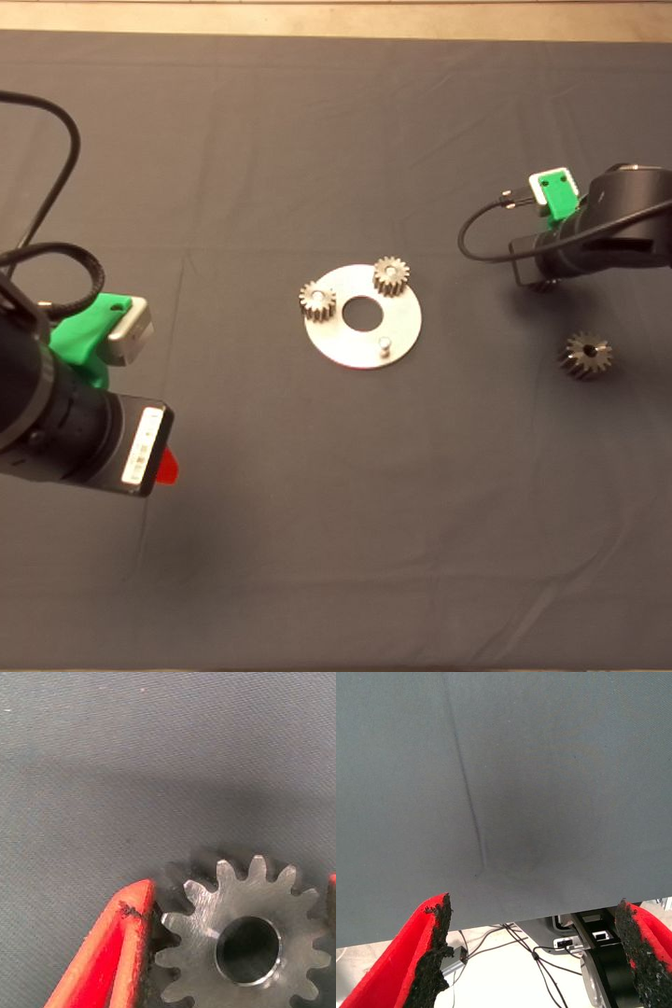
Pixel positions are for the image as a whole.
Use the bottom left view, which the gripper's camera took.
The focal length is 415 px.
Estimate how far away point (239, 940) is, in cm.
8.9
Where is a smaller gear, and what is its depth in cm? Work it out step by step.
Location: (242, 961)
Endpoints: (159, 965), (319, 936)
Apparent size = √((319 - 159)² + (965 - 936)²) = 163 px
Actual size ≈ 3.5 cm
Depth = focal length × actual size / apparent size = 415 × 3.5 / 163 = 8.9 cm
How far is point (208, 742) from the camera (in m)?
0.12
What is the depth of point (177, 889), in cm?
9.5
